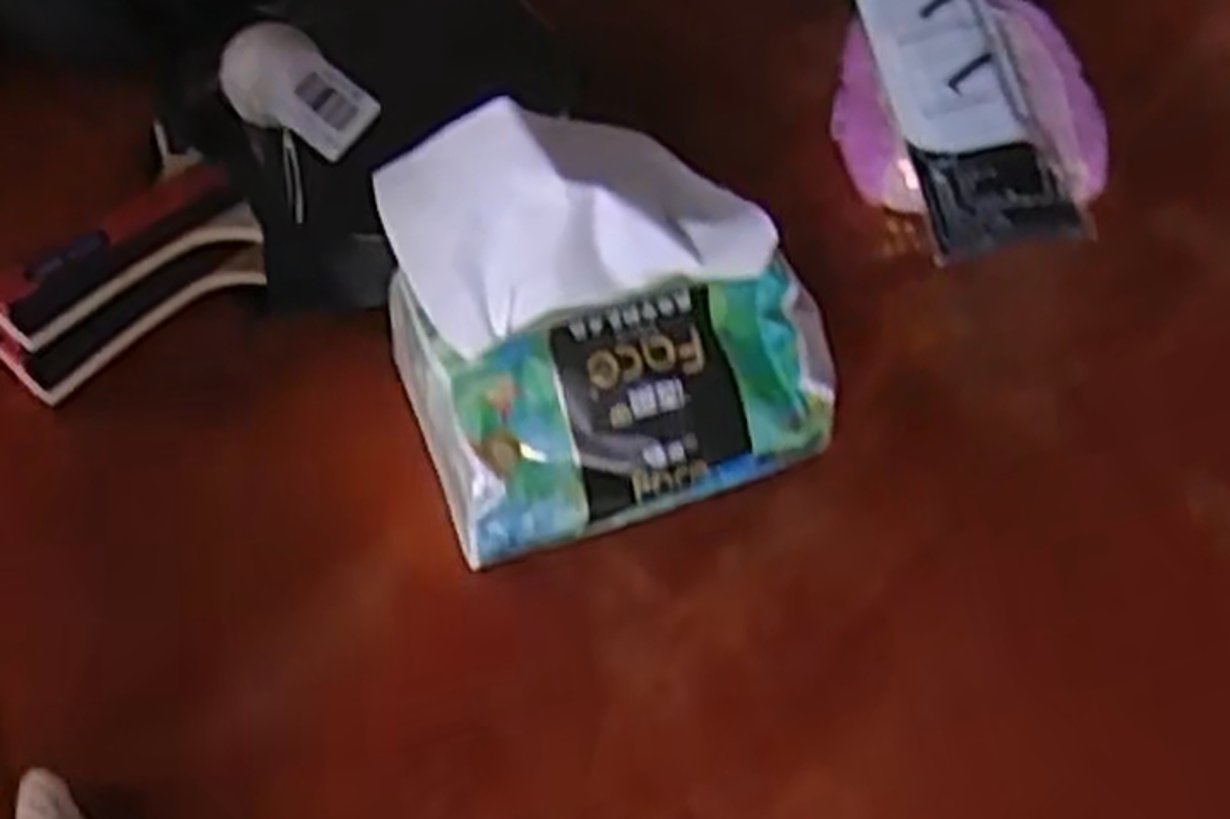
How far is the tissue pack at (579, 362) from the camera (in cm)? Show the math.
Endpoints: (499, 99), (641, 522)
True size ≈ 15.0 cm
Size in pixels = √((641 - 499)² + (522 - 99)²) = 446 px
Focal length ≈ 1370 px
Distance from the camera = focal length · true size / size in pixels = 1370 · 15.0 / 446 = 46.1 cm
